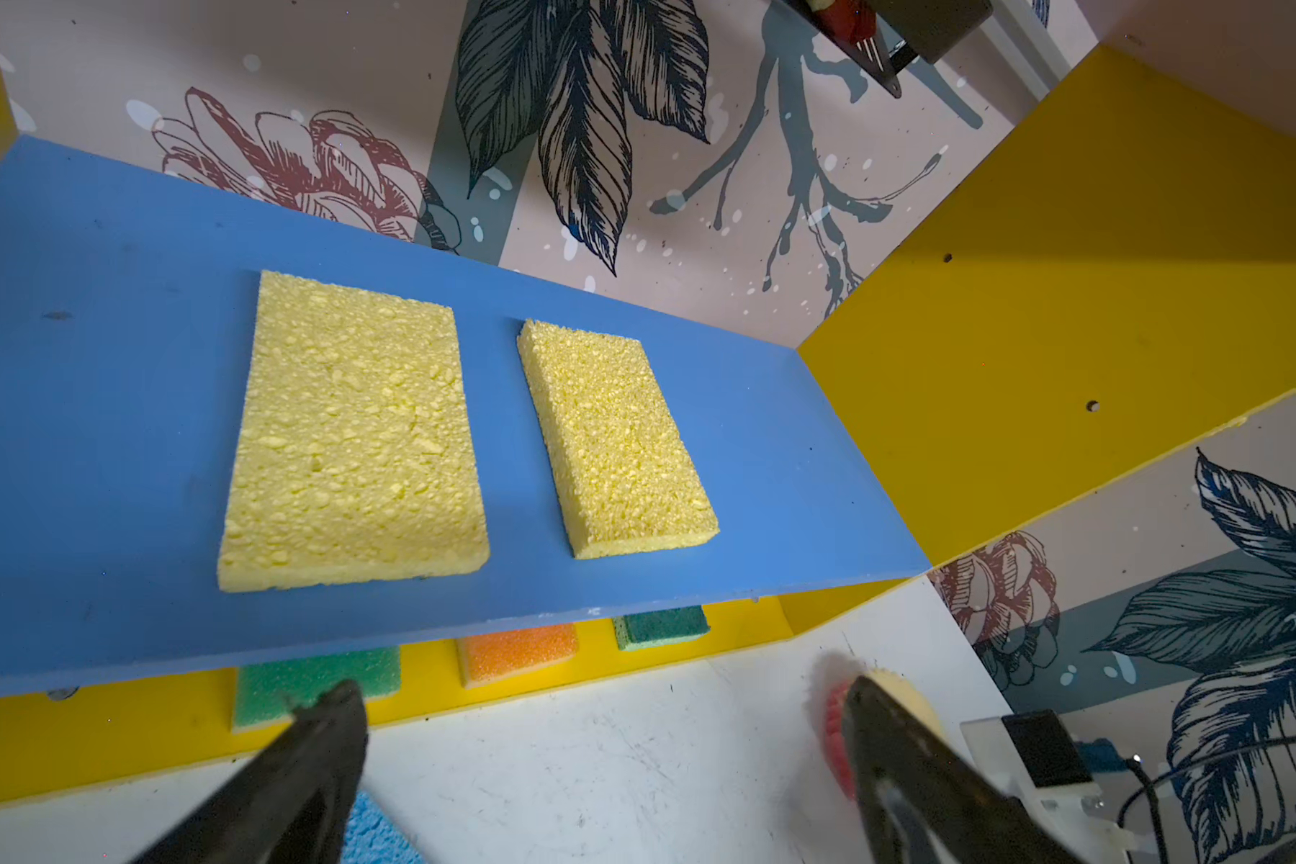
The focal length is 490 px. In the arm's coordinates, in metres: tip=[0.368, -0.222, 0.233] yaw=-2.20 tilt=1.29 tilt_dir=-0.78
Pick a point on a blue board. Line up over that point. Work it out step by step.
Blue board: at (63, 448)
Where the gripper would land: (386, 845)
Offset right in the image ≈ -0.136 m
Offset up in the image ≈ 0.067 m
Image right, in the arm's axes = (cos(yaw), sin(yaw)) = (cos(-2.20), sin(-2.20)) = (-0.589, -0.808)
Image up, in the arm's axes = (-sin(yaw), cos(yaw)) = (0.808, -0.589)
Move = offset right × image right + offset up × image up = -0.136 × (-0.589, -0.808) + 0.067 × (0.808, -0.589) = (0.134, 0.070) m
New position = tip + move = (0.368, -0.222) + (0.134, 0.070) = (0.502, -0.152) m
Length of the move = √(0.134² + 0.070²) = 0.151 m
Lined up before the move (within 0.02 m)? 0.151 ≥ 0.02, so no
